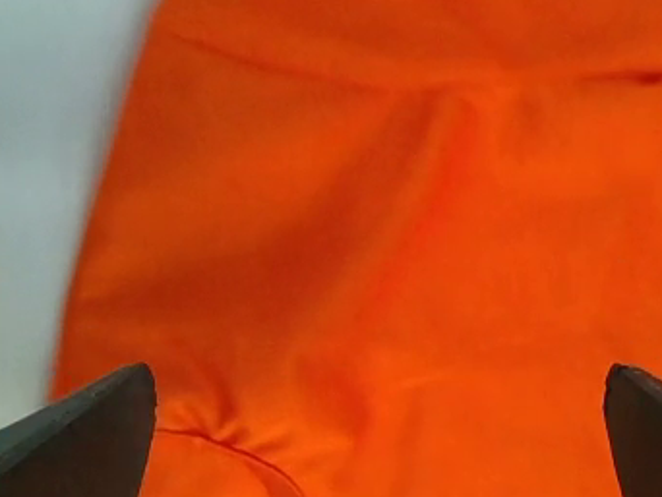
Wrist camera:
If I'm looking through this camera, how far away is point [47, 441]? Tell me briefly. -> About 10.4cm from the camera.
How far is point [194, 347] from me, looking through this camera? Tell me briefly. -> Roughly 25.5cm from the viewpoint.
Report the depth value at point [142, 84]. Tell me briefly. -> Approximately 24.1cm.
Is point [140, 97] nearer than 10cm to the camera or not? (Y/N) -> N
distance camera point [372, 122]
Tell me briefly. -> Maybe 25.6cm.
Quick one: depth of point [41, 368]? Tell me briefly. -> Estimated at 25.0cm.
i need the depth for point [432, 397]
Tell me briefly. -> 27.7cm or so.
